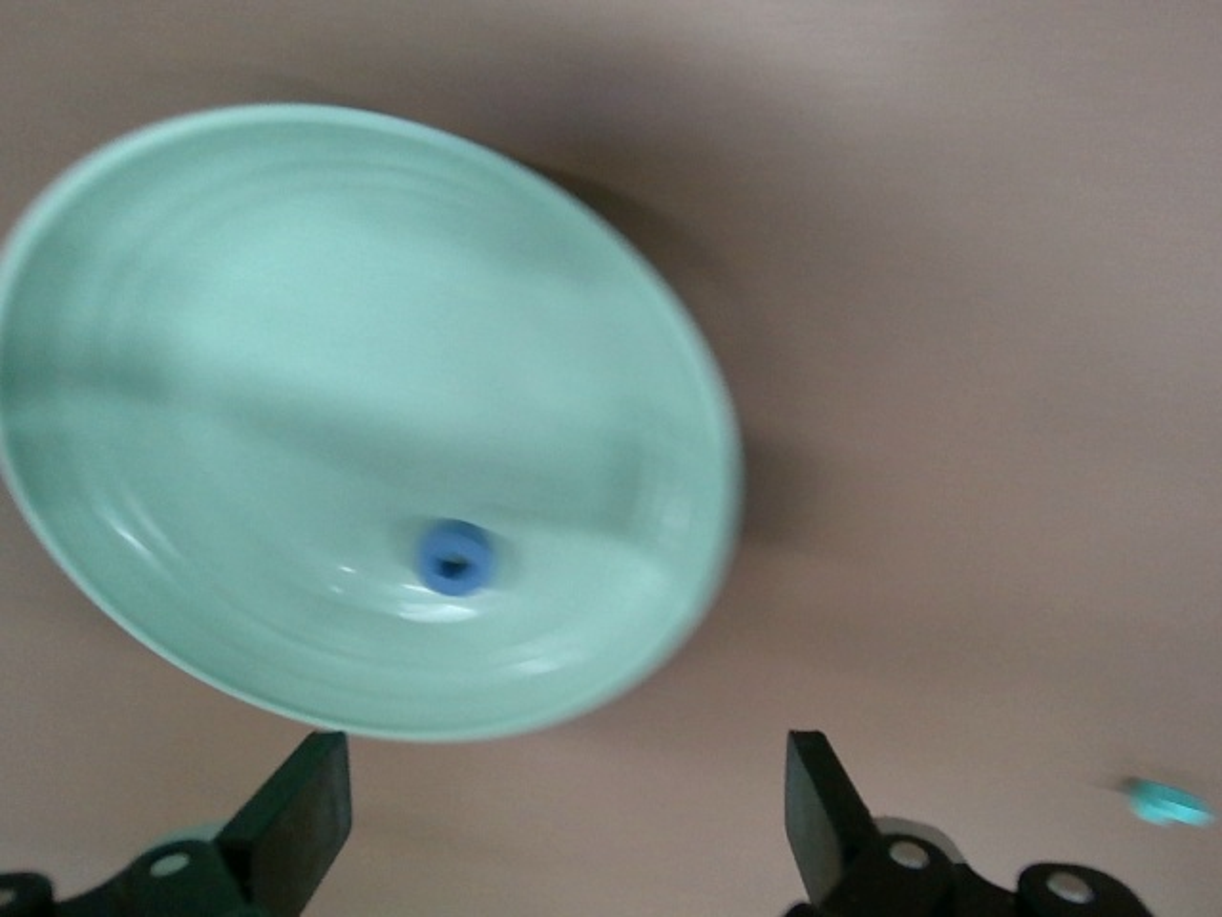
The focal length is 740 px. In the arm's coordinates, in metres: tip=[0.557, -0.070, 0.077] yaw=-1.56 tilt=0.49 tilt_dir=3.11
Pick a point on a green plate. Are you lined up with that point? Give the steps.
Green plate: pixel (333, 363)
Where the gripper would land: (588, 522)
Gap right in the image ~ -0.070 m
Gap up in the image ~ 0.053 m
Image right, in the arm's axes = (cos(yaw), sin(yaw)) = (cos(-1.56), sin(-1.56)) = (0.011, -1.000)
Image up, in the arm's axes = (-sin(yaw), cos(yaw)) = (1.000, 0.011)
Move = gap right * image right + gap up * image up = -0.070 * (0.011, -1.000) + 0.053 * (1.000, 0.011) = (0.052, 0.071) m
New position = tip + move = (0.557, -0.070) + (0.052, 0.071) = (0.609, 0.001) m
Distance to move = sqrt(0.052**2 + 0.071**2) = 0.088 m
Lined up (within 0.02 m)? 0.088 >= 0.02, so no
